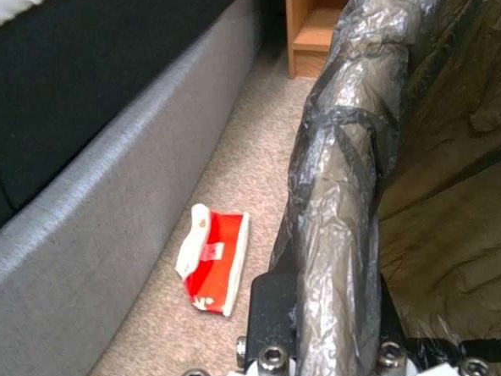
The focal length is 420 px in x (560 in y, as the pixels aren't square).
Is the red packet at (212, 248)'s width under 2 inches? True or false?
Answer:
False.
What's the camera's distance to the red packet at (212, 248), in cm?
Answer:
64 centimetres.
